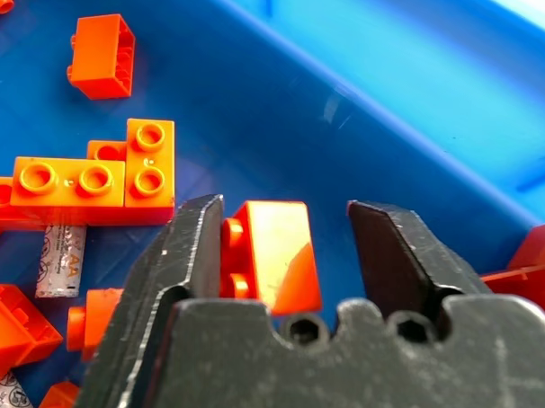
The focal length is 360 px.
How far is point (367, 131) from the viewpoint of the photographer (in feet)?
0.437

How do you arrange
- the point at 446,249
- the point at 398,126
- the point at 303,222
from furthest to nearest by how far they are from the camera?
the point at 398,126 > the point at 303,222 > the point at 446,249

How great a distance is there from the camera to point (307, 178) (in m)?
0.135

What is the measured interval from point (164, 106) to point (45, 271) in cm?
7.7

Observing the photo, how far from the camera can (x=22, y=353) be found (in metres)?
0.110

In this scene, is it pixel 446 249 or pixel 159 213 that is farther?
pixel 159 213

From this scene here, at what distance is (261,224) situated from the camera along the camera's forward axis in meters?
0.097

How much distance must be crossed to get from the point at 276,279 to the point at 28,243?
0.331 ft

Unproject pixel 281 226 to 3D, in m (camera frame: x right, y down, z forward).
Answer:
(0.003, 0.006, 0.099)

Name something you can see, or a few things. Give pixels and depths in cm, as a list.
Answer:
- orange brick [280,250]: 9.6 cm

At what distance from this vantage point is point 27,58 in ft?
0.511

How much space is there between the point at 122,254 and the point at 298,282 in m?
0.071

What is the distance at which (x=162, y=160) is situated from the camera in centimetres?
11.4

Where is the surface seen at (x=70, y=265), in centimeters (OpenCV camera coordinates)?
(-7.0, 2.1, 12.0)

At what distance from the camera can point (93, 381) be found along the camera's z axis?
0.047 meters

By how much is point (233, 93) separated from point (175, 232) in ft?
0.287

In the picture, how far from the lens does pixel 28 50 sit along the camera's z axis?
15.7cm

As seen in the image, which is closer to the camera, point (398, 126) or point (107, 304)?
point (107, 304)
